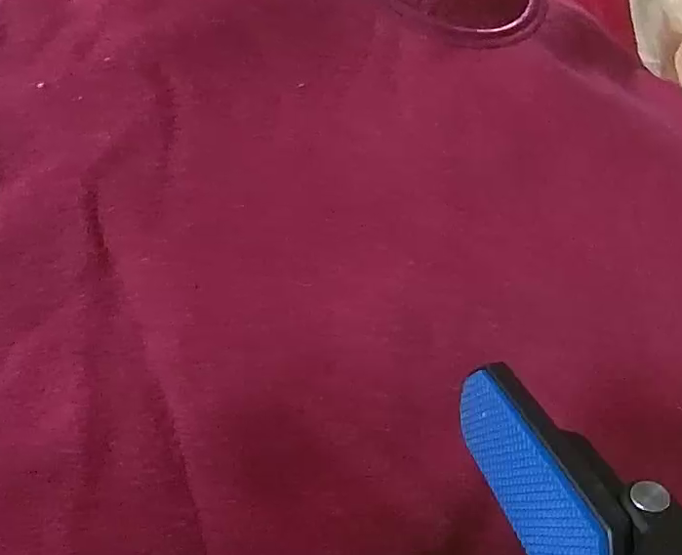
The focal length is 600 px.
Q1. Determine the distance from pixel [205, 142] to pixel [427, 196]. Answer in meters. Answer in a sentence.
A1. The direct distance between pixel [205, 142] and pixel [427, 196] works out to 0.071 meters.

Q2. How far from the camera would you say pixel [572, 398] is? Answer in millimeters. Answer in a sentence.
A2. Pixel [572, 398] is at a depth of 170 millimeters.

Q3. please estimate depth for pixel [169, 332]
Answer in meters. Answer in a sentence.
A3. Pixel [169, 332] lies at roughly 0.157 meters from the camera.

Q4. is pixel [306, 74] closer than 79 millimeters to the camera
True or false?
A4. False.

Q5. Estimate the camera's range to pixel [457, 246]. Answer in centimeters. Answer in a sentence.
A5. Pixel [457, 246] lies at roughly 18.3 centimeters from the camera.

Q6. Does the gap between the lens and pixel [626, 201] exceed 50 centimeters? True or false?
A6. False.

